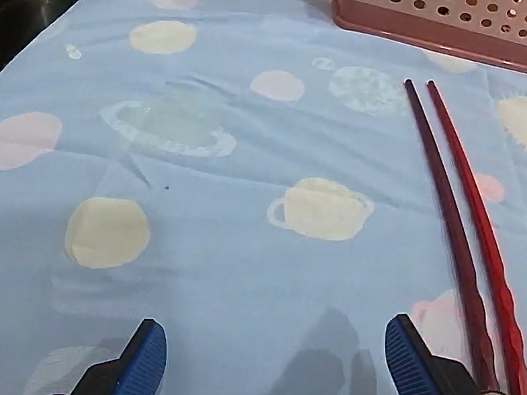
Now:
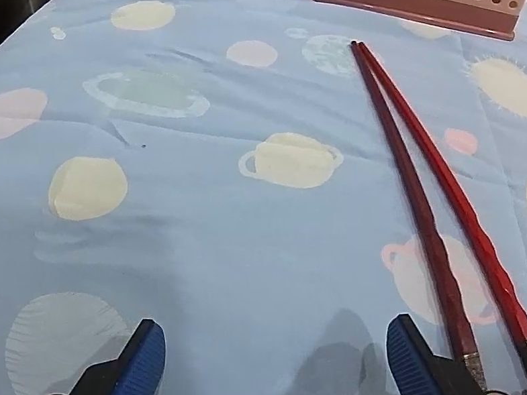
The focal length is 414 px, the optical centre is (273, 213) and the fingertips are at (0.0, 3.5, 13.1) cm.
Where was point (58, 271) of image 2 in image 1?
[76, 322]
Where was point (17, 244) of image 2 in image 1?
[32, 289]
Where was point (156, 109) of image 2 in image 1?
[179, 146]
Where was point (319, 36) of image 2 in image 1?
[345, 68]
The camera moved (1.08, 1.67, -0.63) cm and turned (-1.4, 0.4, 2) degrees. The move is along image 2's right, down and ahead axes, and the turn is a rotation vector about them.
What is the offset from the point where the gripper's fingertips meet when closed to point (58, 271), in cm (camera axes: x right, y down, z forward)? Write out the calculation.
Same point in image 1: (76, 322)
Lens distortion: too large to triangulate
Estimated depth: about 13.8 cm
Right of the camera: about -8.0 cm
Down from the camera: about 2.2 cm
Offset = (right, down, depth) - fingertips = (-8.0, 2.2, 13.8) - (0.0, 3.5, 13.1) = (-8.0, -1.3, 0.7) cm
If I closed now, would that point be between the fingertips? no
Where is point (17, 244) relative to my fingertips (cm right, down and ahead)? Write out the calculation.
Same point in image 1: (32, 289)
Lens distortion: too large to triangulate
Estimated depth: about 14.2 cm
Right of the camera: about -10.2 cm
Down from the camera: about 1.2 cm
Offset = (right, down, depth) - fingertips = (-10.2, 1.2, 14.2) - (0.0, 3.5, 13.1) = (-10.2, -2.3, 1.1) cm
If I closed now, would that point be between the fingertips? no
